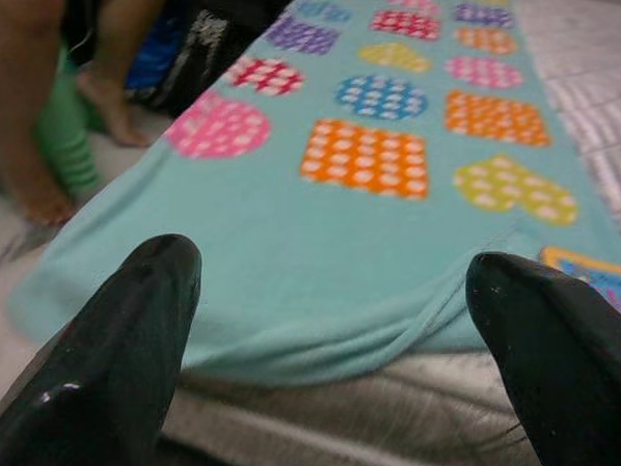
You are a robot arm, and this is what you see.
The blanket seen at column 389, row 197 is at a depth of 41.9 centimeters.
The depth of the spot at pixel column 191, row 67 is 115.1 centimeters.
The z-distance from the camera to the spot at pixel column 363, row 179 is 44.0 centimeters.
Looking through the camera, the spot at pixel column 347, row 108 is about 56.1 centimeters away.
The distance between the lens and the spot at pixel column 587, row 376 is 6.0 centimeters.
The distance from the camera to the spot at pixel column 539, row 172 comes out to 48.5 centimeters.
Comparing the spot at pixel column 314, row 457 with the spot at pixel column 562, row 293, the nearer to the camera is the spot at pixel column 562, row 293.
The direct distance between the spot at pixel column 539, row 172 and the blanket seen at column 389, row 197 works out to 20.0 centimeters.
